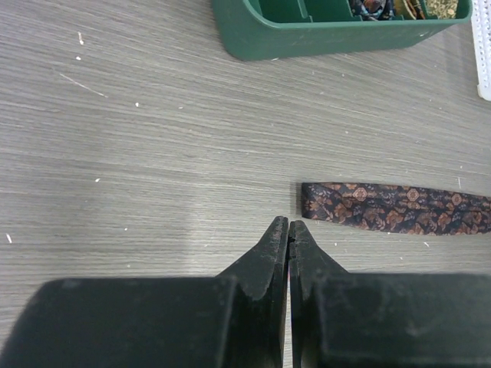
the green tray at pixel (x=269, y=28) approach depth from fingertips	18 cm
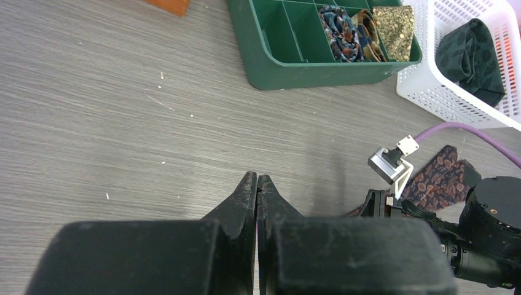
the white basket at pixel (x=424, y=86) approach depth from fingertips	30 cm
